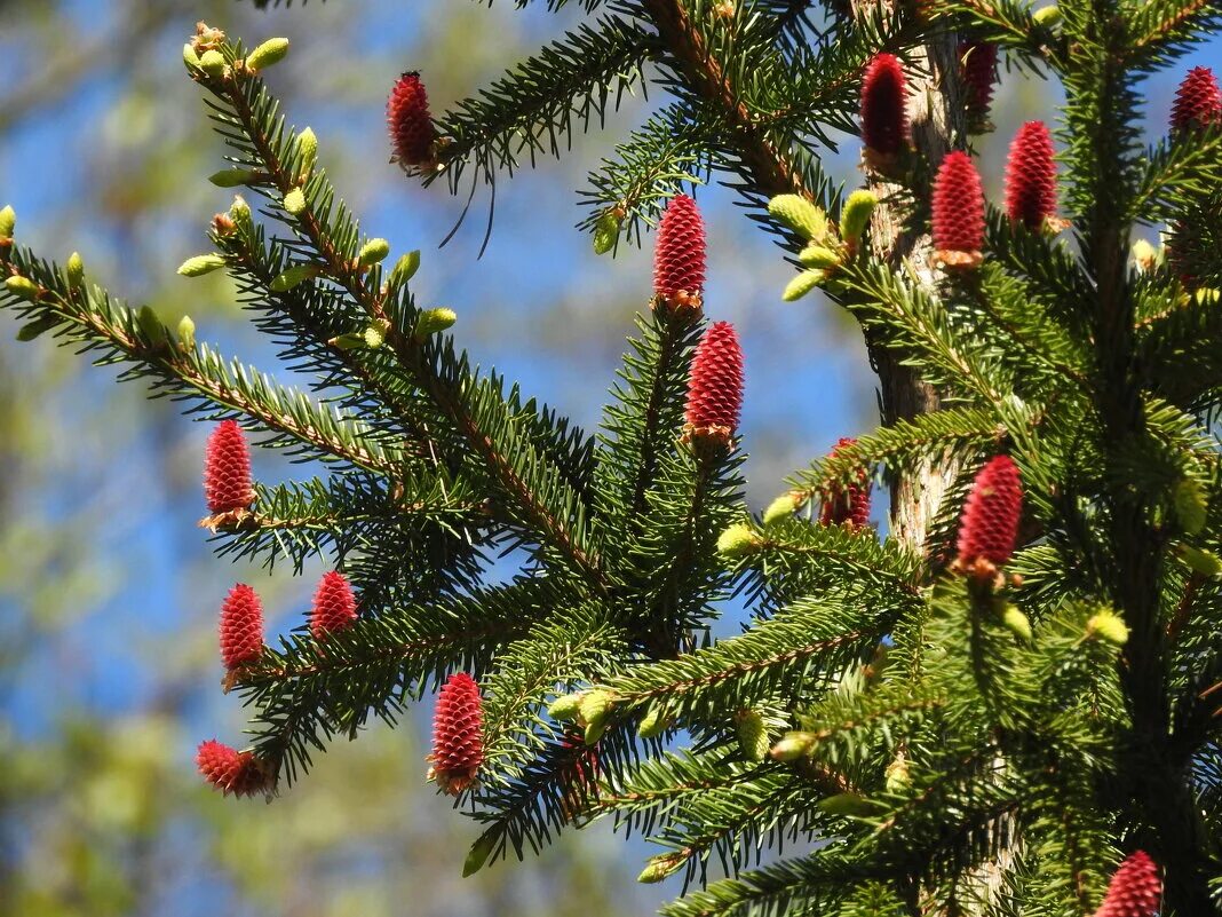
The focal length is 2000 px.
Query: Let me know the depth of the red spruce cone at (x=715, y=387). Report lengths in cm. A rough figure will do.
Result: 73 centimetres.
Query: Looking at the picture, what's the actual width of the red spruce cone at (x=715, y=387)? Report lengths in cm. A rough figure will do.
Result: 2 centimetres.
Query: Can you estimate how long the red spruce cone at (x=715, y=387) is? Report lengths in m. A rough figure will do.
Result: 0.04 metres.
